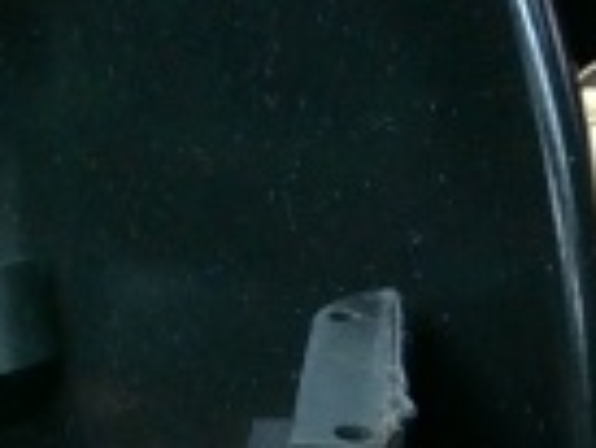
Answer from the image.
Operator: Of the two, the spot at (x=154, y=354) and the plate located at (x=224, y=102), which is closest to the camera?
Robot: the plate located at (x=224, y=102)
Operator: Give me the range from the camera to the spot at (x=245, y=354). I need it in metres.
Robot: 0.154 m
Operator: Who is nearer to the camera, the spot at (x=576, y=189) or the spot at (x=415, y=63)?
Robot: the spot at (x=576, y=189)
